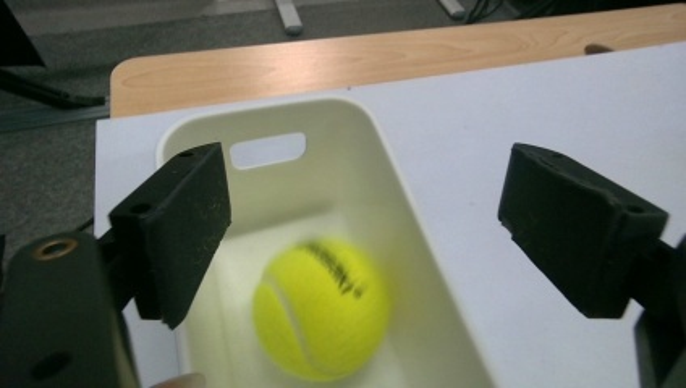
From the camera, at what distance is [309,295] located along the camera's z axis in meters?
0.161

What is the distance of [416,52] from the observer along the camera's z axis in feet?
1.302

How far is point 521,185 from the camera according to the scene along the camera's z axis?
94 mm

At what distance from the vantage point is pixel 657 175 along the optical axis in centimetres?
30.6

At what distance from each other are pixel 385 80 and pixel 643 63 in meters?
0.303

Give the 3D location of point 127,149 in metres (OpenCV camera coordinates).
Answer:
(-0.162, -0.034, 0.262)

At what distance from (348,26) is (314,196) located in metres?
1.519

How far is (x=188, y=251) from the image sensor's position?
81 mm

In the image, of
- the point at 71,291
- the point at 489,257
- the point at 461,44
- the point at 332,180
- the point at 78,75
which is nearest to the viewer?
the point at 71,291

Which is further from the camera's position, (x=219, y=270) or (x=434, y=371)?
(x=219, y=270)

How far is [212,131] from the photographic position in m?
0.172

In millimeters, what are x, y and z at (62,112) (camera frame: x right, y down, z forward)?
(-908, -265, 1126)

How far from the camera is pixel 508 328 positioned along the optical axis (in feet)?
0.717

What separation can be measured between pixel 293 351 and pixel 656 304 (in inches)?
5.34

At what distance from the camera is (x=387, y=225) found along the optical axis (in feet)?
0.569

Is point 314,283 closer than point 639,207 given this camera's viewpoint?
No

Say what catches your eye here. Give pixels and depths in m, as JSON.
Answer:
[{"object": "yellow tennis ball", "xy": [321, 307], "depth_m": 0.159}]

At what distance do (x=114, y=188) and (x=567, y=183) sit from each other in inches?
10.55
